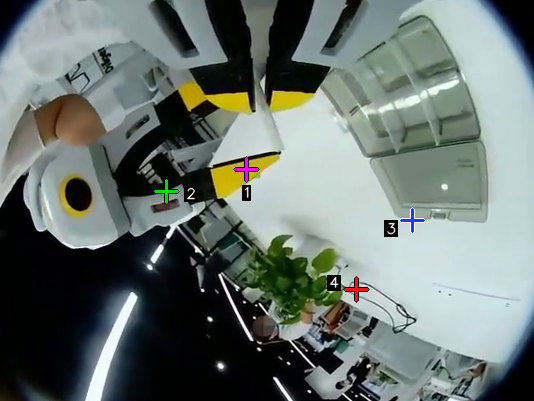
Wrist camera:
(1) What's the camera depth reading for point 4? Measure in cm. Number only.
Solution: 72.6
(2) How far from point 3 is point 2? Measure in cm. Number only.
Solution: 36.4
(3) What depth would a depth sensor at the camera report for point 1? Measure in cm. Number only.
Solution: 11.8
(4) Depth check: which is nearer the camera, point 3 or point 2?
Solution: point 2
